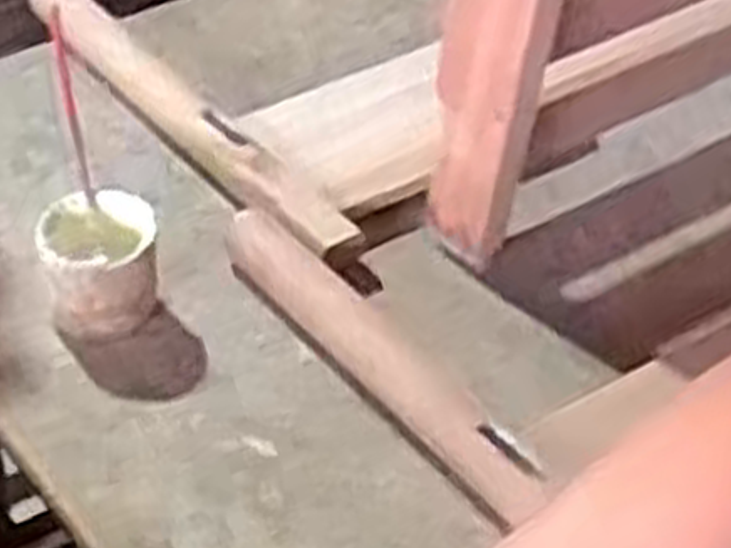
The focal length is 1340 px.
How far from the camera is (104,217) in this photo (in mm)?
981

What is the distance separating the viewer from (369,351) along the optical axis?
1023mm

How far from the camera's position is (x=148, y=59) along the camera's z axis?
120.3 centimetres

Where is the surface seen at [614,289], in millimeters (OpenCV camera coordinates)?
(190, 14, 1117)

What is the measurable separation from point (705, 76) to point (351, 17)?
341 mm

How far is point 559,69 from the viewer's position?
1091 mm

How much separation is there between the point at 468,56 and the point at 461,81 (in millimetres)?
21

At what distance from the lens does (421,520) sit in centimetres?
89.3

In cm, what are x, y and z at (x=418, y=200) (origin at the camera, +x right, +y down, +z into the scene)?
(3.9, -5.8, 111.4)

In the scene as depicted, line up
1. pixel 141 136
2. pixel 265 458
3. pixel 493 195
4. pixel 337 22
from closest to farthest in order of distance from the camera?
pixel 265 458 → pixel 493 195 → pixel 141 136 → pixel 337 22

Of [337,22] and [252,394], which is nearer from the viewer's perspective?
[252,394]

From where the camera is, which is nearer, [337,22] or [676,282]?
[676,282]

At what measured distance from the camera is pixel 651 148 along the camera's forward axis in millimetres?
1243

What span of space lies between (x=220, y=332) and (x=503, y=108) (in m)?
0.26

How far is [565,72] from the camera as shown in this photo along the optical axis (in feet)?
3.61

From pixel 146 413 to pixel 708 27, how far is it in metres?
0.58

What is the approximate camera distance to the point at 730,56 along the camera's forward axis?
1243 mm

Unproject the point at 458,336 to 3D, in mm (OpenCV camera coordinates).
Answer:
(67, 48, 1039)

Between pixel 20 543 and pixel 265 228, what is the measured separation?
700mm

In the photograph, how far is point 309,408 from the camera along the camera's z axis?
3.161 feet

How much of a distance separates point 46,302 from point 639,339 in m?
0.45

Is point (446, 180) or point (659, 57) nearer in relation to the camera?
point (446, 180)

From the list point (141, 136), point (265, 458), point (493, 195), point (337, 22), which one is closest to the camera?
point (265, 458)
